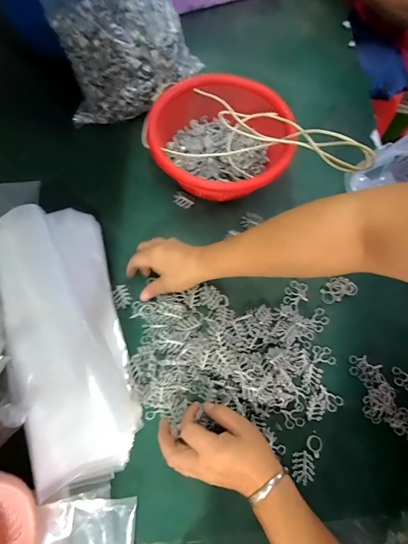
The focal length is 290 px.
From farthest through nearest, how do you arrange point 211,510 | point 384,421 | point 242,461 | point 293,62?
point 293,62
point 384,421
point 211,510
point 242,461

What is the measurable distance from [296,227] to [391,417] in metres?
0.303

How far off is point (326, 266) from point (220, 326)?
173 mm

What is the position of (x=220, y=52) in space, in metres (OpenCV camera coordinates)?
(0.038, -0.490, 0.647)

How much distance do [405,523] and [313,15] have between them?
0.930 metres

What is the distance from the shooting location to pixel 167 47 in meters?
0.473

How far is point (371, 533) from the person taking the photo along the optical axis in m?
0.348

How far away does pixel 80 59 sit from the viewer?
0.475 metres

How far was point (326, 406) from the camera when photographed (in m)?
0.390

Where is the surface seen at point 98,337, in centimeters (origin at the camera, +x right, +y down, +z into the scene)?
(-13.6, 8.4, 37.3)

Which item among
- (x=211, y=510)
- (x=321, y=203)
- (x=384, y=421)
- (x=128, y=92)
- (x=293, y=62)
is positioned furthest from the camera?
(x=293, y=62)

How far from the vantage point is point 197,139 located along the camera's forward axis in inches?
18.95

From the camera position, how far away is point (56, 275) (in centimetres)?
37.8

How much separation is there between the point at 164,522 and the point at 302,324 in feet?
0.988

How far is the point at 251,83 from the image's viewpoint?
18.85 inches

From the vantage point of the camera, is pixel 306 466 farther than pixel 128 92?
No

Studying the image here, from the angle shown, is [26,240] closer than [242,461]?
No

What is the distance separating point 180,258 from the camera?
14.59 inches

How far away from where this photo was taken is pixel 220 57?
2.143ft

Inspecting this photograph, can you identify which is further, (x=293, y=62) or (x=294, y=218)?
(x=293, y=62)

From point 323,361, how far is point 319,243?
8.33 inches

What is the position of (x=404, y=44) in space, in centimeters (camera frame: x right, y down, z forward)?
(51.3, -58.3, 74.2)

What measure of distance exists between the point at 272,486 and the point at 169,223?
373mm
